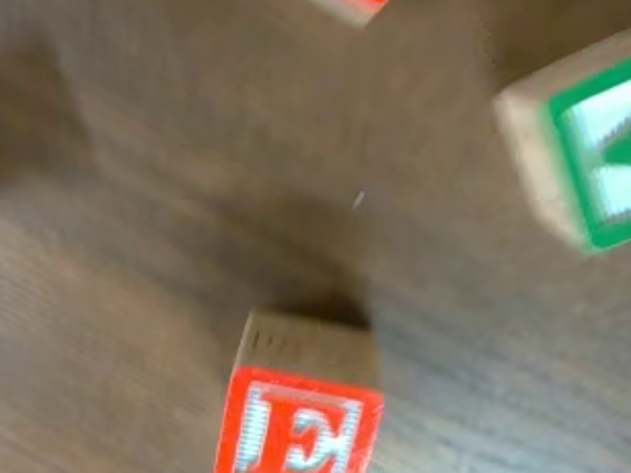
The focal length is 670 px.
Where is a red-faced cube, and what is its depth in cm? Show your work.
Location: (303, 416)
Endpoints: (226, 401), (376, 428)
Size in the image = √((376 - 226)² + (428 - 401)²) = 152 px
Physical size ≈ 3.0 cm
Depth = focal length · physical size / size in the image = 670 · 3.0 / 152 = 13.2 cm
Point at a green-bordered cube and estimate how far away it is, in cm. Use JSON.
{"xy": [627, 120], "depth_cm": 11.2}
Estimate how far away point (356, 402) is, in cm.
13.2
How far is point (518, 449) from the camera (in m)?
0.170
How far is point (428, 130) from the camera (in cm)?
14.2
